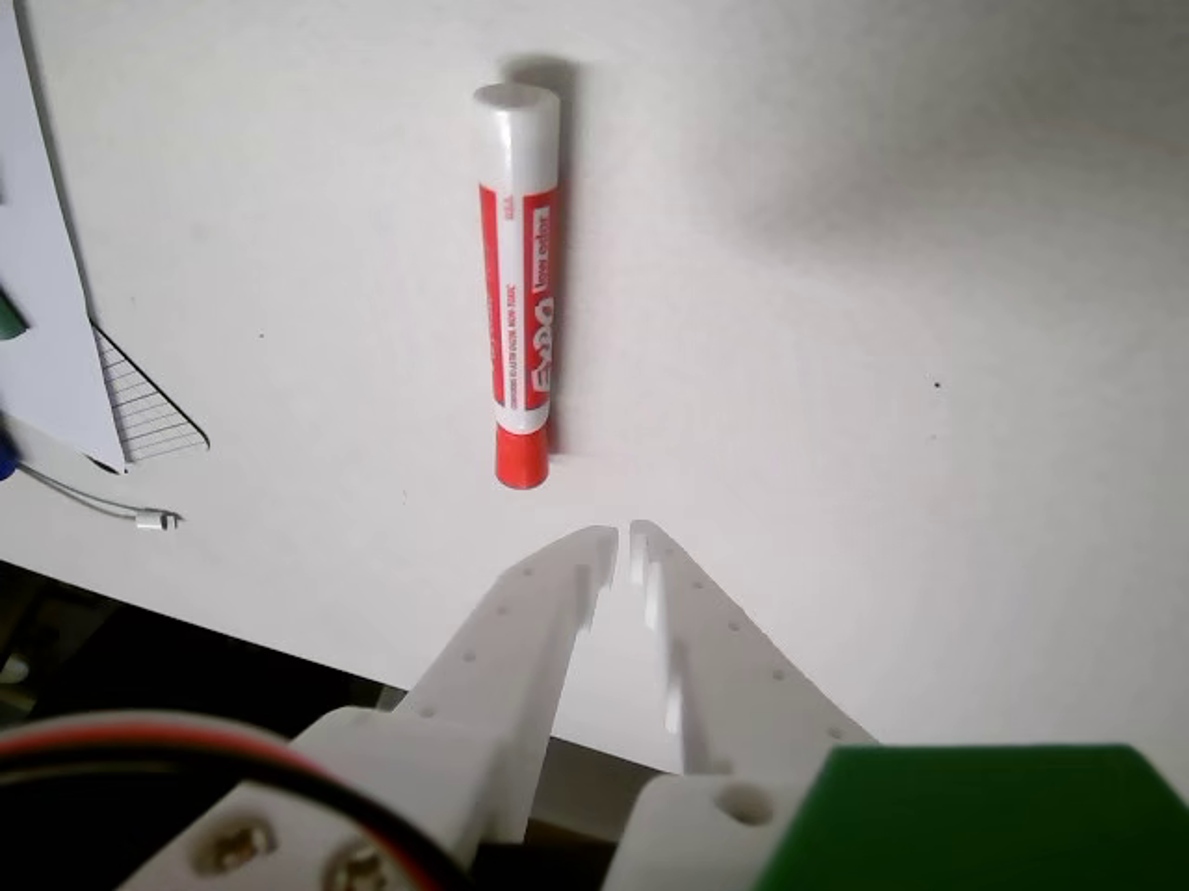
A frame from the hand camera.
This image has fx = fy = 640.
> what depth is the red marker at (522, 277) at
About 15.6 cm.
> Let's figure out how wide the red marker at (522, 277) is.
1.7 cm or so.
